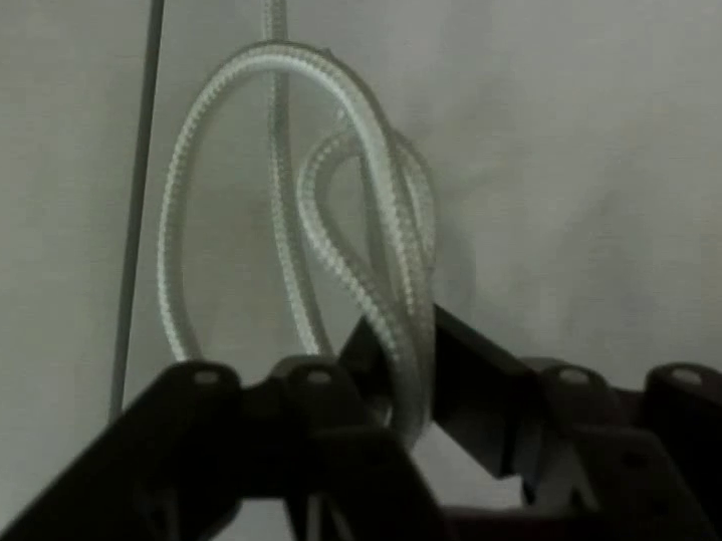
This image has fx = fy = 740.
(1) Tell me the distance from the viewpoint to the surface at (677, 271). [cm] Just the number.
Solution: 23.7
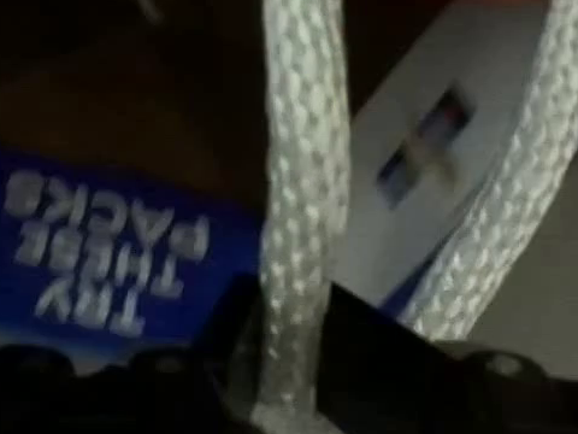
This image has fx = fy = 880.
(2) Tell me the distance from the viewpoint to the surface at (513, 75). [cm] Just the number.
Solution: 25.2
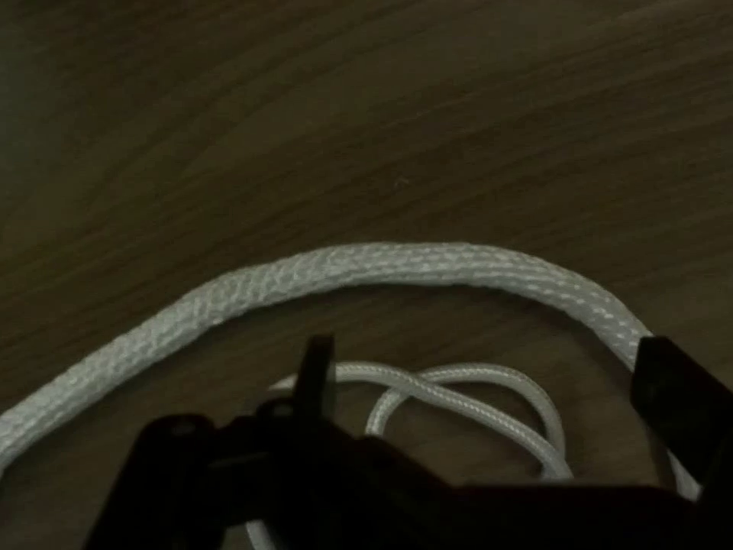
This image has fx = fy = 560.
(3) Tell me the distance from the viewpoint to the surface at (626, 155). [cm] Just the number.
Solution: 18.1
